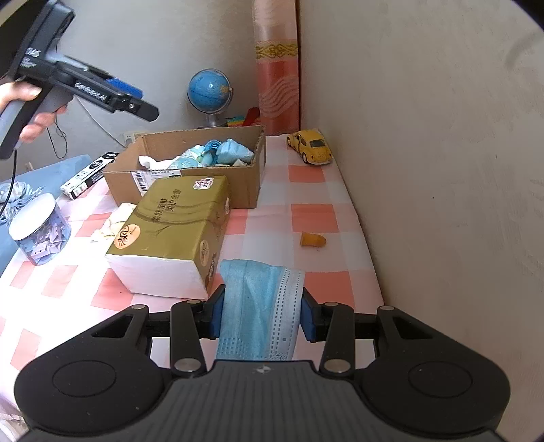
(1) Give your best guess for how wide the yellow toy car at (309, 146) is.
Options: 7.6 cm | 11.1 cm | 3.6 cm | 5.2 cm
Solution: 5.2 cm
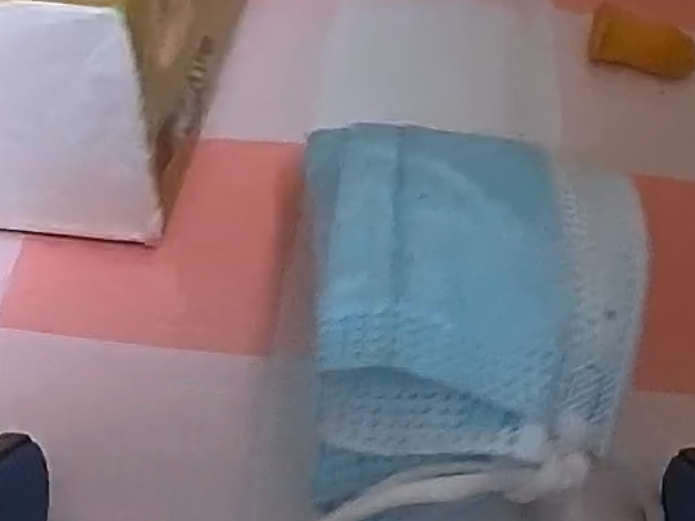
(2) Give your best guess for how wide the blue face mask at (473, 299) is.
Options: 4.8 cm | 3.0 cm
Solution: 4.8 cm
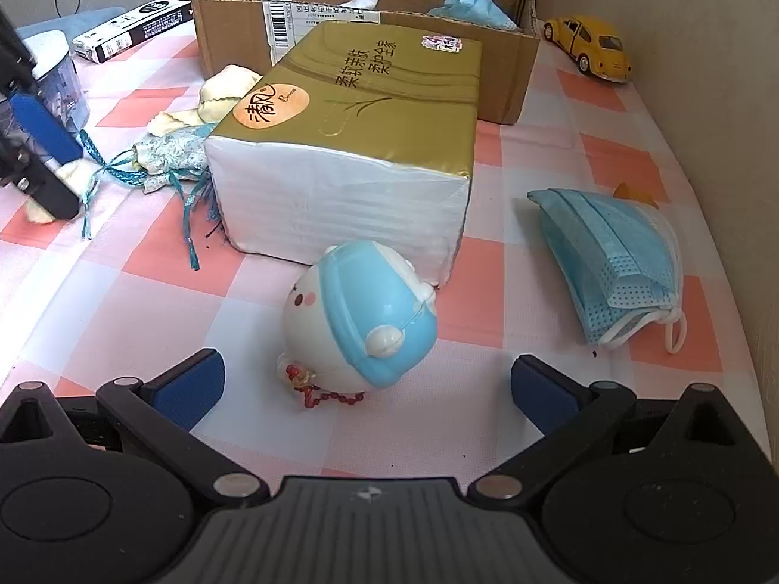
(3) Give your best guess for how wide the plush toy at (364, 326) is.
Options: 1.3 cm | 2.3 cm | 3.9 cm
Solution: 3.9 cm
